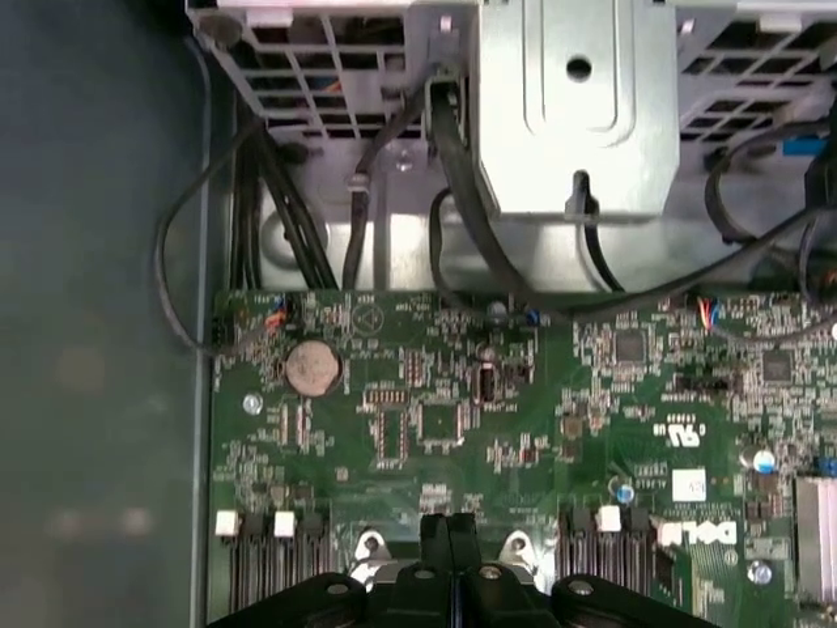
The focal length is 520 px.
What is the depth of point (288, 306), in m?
0.186
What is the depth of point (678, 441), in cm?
20.1
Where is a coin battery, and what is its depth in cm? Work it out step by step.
Pixel: (311, 368)
Edge pixels: (292, 388), (332, 348)
Apparent span = √((332 - 292)² + (388 - 348)²) = 57 px
Real span ≈ 2.1 cm
Depth = focal length × real span / apparent span = 520 × 2.1 / 57 = 19.2 cm
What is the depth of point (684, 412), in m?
0.201
